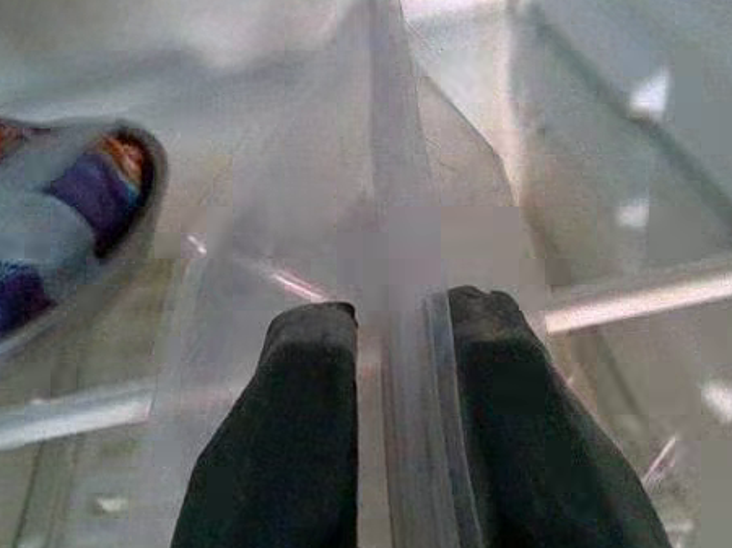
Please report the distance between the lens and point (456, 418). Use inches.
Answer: 2.8 inches.
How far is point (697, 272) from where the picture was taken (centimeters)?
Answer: 18.6 centimeters.
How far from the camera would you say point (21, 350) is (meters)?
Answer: 0.195 meters.
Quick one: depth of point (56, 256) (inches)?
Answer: 9.0 inches.
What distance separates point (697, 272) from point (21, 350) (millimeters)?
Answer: 198 millimeters.
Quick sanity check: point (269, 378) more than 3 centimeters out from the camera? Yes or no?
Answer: Yes.
